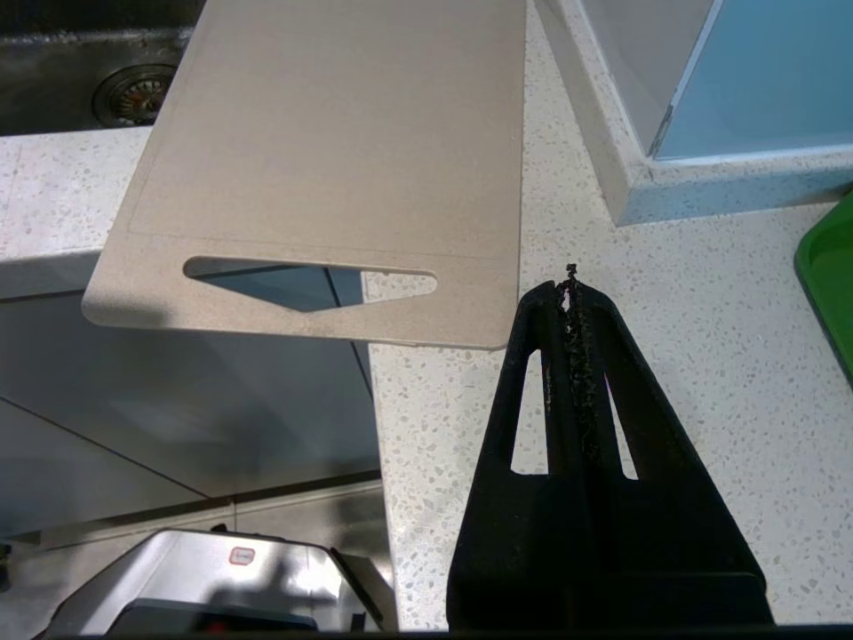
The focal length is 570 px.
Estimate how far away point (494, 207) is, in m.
0.397
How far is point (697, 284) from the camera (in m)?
0.400
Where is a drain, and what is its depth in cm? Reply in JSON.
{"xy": [131, 92], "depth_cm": 67.6}
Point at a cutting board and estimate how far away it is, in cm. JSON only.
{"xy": [332, 154], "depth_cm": 39.9}
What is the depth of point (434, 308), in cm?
35.9
